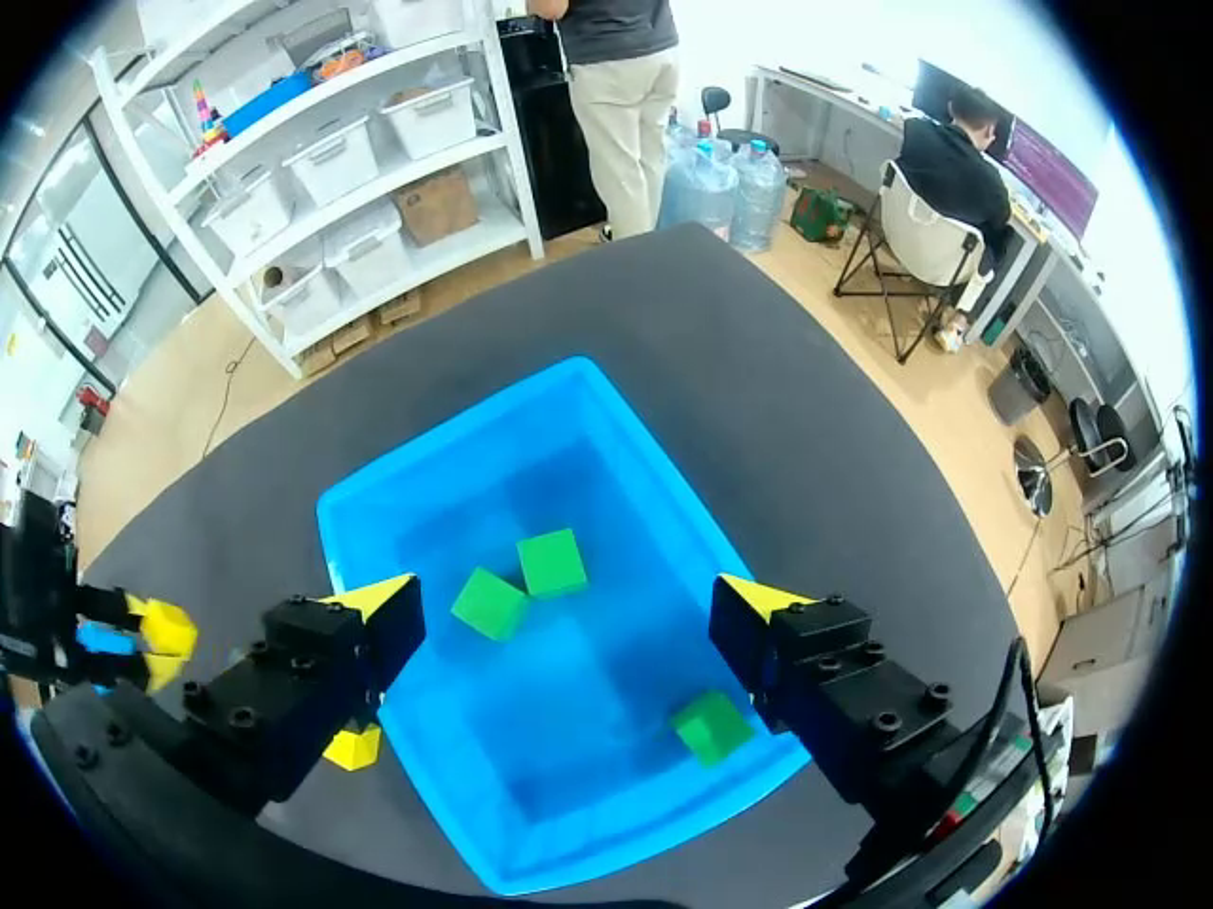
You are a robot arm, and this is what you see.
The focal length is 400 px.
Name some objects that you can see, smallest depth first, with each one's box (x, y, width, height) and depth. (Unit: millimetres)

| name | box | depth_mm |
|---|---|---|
| green cube | [671, 691, 83, 76] | 147 |
| blue plastic tray | [318, 358, 491, 538] | 172 |
| green cube | [451, 568, 76, 74] | 188 |
| green cube | [517, 528, 71, 70] | 194 |
| white storage bin | [284, 116, 95, 90] | 805 |
| white metal shelf | [227, 134, 279, 150] | 905 |
| white storage bin | [258, 241, 83, 94] | 1083 |
| white storage bin | [324, 201, 85, 96] | 1084 |
| cardboard box | [394, 167, 84, 79] | 1229 |
| green bag | [790, 187, 63, 55] | 1291 |
| cardboard box | [330, 314, 41, 42] | 1344 |
| white metal shelf | [282, 193, 245, 163] | 1386 |

